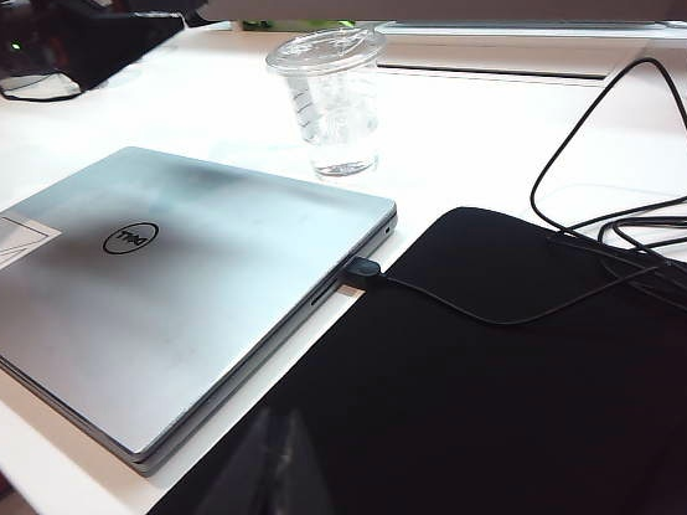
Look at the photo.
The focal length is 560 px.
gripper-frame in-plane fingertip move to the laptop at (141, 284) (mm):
left: 118, down: 143
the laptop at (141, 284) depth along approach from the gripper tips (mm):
218
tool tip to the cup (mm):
345
